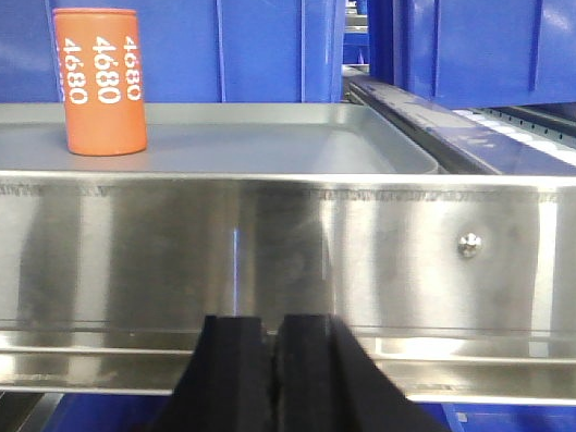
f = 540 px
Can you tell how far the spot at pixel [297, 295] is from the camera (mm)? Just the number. 216
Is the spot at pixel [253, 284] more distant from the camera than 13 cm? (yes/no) yes
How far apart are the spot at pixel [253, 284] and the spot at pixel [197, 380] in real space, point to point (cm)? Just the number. 12.0
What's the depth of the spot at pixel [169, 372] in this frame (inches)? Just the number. 8.9
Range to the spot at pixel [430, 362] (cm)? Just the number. 22.1
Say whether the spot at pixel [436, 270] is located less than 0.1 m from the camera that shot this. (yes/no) no
